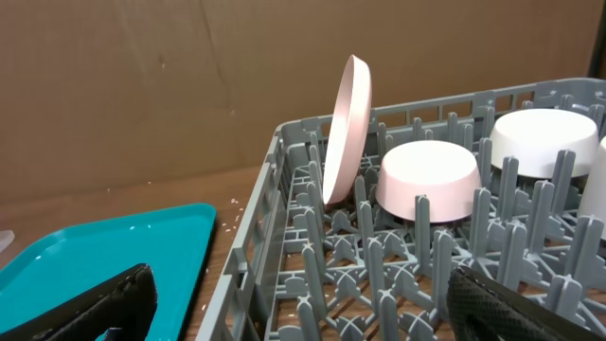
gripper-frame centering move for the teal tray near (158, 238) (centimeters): left: 21.3 / down: 21.1
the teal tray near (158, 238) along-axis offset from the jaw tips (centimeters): 29.8
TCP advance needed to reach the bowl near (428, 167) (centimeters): 22.1
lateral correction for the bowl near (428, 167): right
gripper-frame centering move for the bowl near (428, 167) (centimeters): right: 13.2 / down: 6.0
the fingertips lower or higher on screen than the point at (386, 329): higher
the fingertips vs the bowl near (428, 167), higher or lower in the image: lower
